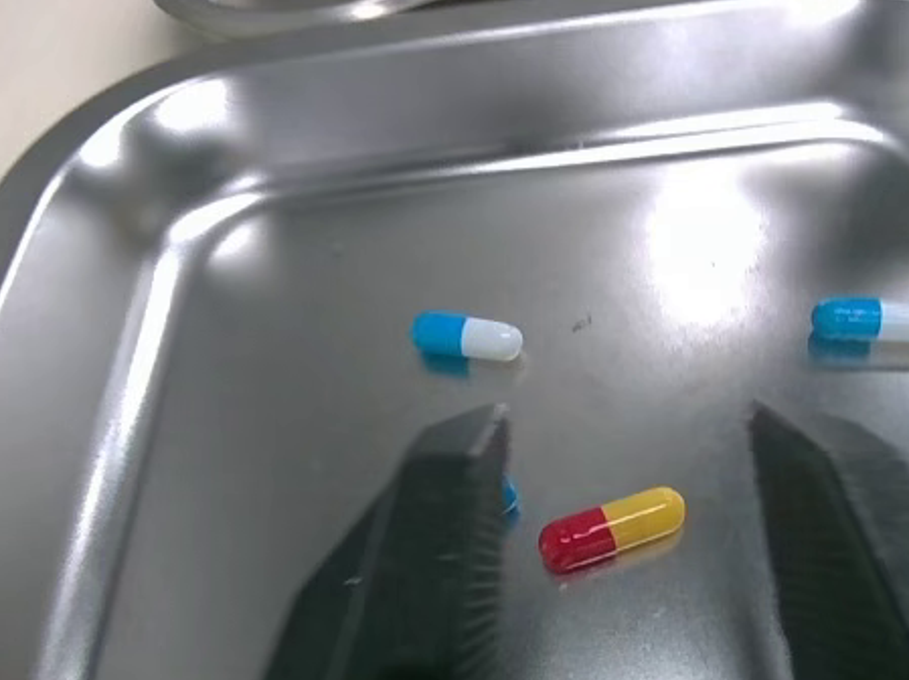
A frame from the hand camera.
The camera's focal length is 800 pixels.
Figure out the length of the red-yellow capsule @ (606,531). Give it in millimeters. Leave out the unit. 24
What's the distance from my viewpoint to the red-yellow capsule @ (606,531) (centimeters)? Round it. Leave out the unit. 12
